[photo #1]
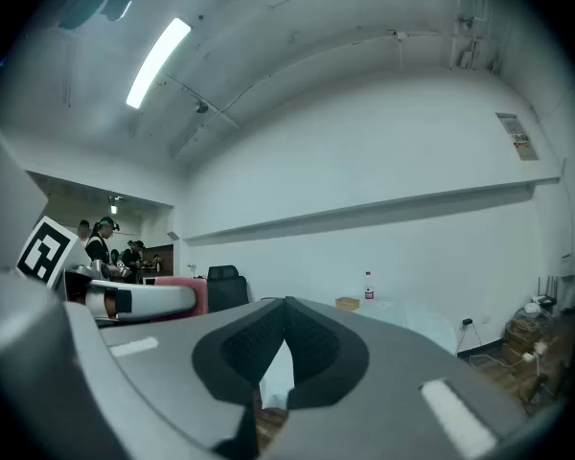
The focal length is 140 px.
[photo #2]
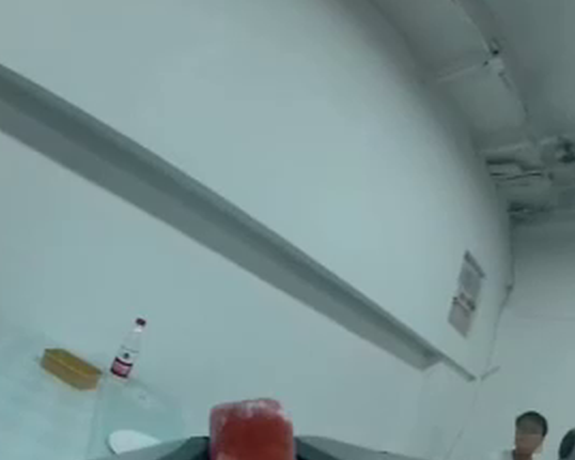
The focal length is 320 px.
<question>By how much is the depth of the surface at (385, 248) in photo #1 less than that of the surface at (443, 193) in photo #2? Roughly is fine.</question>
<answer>112 cm</answer>
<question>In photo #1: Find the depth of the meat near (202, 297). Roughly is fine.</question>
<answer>12 cm</answer>
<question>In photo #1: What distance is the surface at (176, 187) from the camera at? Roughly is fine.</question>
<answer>267 cm</answer>
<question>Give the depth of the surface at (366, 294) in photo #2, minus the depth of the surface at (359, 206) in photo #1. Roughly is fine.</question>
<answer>52 cm</answer>
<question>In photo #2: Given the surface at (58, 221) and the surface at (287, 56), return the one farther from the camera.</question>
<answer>the surface at (287, 56)</answer>
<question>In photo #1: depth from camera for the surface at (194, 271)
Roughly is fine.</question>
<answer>255 cm</answer>
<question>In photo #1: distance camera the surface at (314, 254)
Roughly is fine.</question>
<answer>144 cm</answer>
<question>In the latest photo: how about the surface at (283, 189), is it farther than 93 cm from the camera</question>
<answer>yes</answer>
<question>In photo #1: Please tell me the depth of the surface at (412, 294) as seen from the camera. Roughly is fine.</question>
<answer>94 cm</answer>
